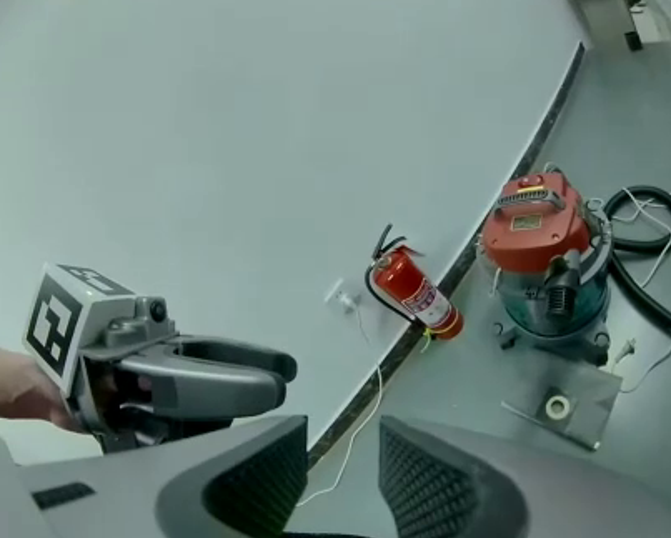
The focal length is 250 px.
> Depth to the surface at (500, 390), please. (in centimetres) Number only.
61.5
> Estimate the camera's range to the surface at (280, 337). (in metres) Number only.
0.757
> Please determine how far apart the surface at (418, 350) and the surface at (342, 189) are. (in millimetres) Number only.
674
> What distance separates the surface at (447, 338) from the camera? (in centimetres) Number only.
86.7
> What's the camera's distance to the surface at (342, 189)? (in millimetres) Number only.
727
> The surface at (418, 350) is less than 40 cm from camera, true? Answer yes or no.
No.
